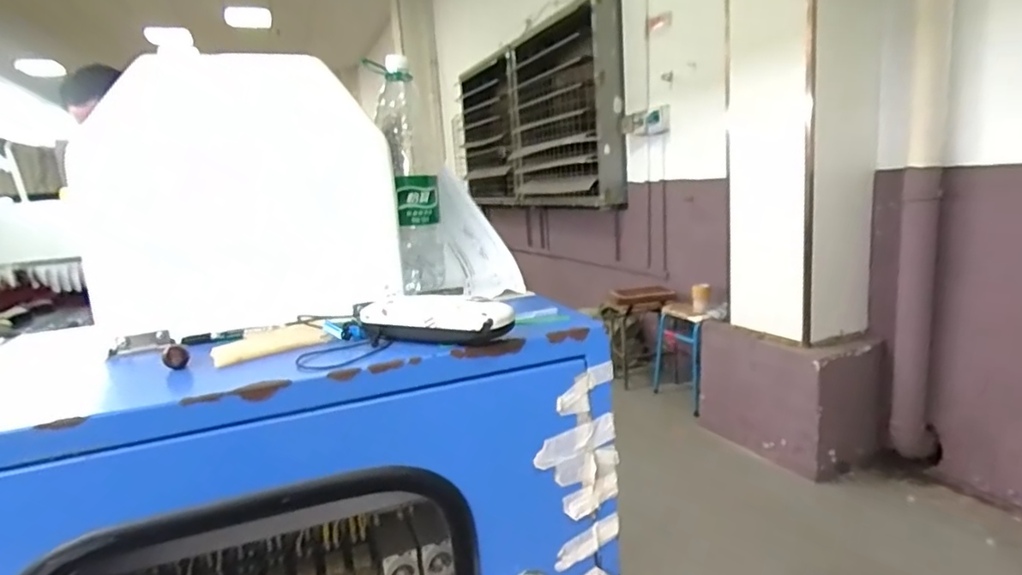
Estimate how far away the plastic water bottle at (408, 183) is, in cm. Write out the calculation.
Edge pixels: (387, 54), (433, 291)
Physical span: about 34.5 cm
Span in pixels = sqrt((433 - 387)^2 + (291 - 54)^2) = 241 px
Focal length: about 570 px
Distance = focal length * physical span / span in pixels = 570 * 34.5 / 241 = 81.6 cm
